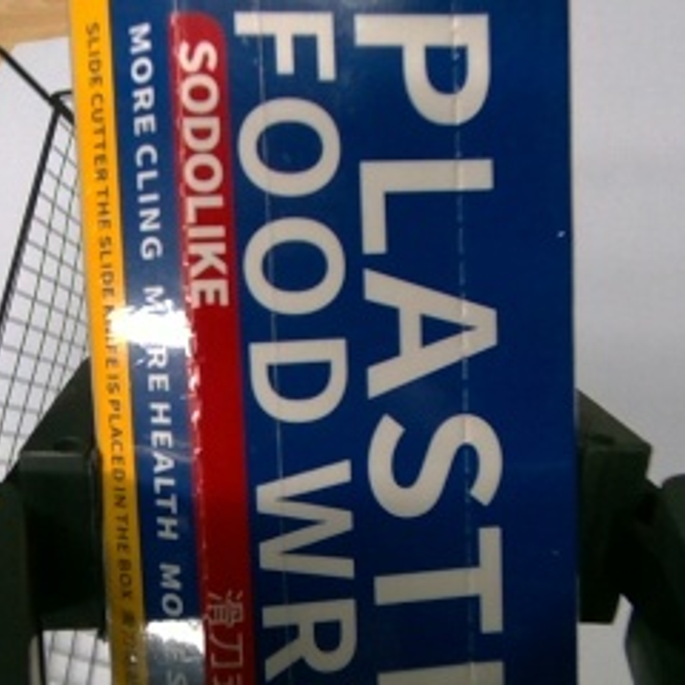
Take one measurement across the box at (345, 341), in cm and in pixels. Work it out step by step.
Real span ≈ 5.3 cm
Edges: (92, 346), (571, 337)
Span in the image = √((571 - 92)² + (346 - 337)²) = 479 px
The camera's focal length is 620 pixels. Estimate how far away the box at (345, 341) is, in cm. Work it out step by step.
Depth = focal length · real span / span in the image = 620 · 5.3 / 479 = 6.9 cm
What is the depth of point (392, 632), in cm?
7.1
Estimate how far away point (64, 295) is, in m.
0.375
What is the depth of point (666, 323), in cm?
25.0
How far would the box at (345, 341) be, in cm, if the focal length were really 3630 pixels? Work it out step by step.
Depth = focal length · real span / span in the image = 3630 · 5.3 / 479 = 40.2 cm
